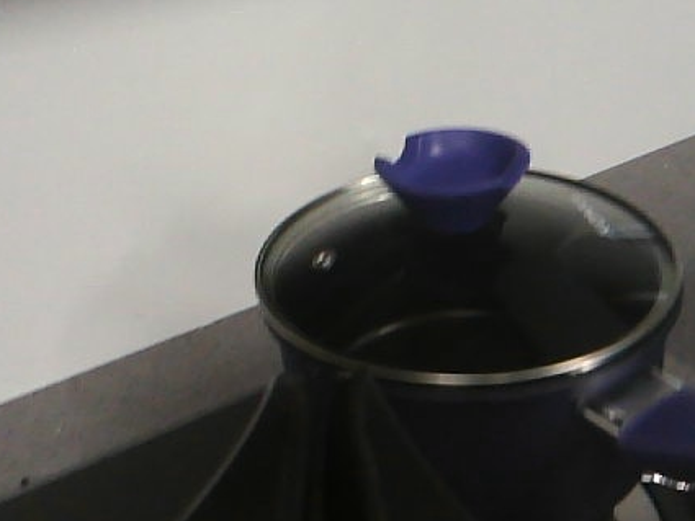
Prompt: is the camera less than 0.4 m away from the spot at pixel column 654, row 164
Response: Nope.

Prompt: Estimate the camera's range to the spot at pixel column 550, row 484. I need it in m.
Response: 0.294 m.

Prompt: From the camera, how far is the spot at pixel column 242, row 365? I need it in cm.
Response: 54.0 cm.

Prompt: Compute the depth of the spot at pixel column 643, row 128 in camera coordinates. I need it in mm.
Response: 717 mm.

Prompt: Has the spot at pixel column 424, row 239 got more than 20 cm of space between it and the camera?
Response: Yep.

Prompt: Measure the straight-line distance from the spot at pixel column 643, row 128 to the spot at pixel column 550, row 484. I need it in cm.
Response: 50.3 cm.

